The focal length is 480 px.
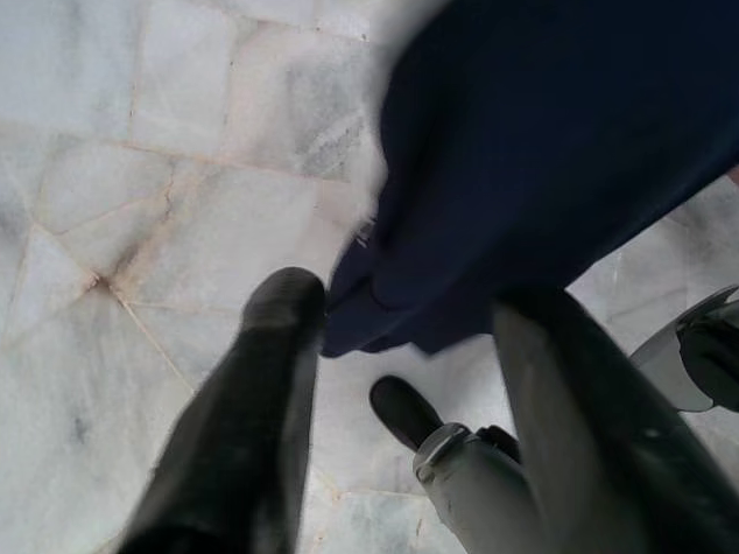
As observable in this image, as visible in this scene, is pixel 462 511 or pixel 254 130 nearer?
pixel 462 511

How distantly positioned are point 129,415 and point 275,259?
30.6 centimetres

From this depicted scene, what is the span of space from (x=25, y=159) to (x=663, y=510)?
88.8cm

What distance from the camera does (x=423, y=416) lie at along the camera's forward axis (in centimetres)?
67.0

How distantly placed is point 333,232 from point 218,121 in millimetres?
253

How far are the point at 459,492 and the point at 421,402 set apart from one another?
0.37m

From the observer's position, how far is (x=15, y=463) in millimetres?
669

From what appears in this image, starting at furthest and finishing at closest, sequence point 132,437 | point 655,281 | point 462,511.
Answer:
1. point 655,281
2. point 132,437
3. point 462,511

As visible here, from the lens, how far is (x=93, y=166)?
724 mm

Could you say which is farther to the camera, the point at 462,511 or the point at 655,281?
the point at 655,281

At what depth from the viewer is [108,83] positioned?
743 mm

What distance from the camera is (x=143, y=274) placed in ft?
2.32

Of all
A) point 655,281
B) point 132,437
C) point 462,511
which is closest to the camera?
point 462,511

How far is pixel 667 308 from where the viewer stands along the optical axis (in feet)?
2.48

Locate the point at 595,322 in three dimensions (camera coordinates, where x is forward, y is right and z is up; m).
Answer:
(0.083, 0.040, -0.008)

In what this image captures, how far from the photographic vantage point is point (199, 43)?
0.76 metres

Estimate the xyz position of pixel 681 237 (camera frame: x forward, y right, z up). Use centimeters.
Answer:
(77.5, 51.6, 6.6)

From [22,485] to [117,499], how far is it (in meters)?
0.13

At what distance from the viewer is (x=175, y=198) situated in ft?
2.37

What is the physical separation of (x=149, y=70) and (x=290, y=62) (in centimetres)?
22.2

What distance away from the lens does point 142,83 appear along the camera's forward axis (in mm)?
746

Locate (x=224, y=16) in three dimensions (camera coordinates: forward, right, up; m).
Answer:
(0.767, -0.235, 0.422)
